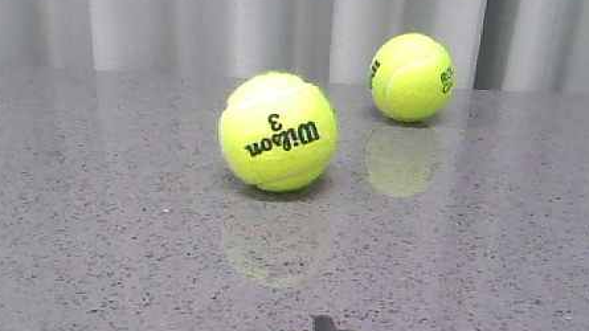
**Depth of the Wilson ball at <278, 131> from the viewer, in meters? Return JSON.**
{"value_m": 0.365}

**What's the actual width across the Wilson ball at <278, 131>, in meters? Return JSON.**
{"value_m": 0.068}

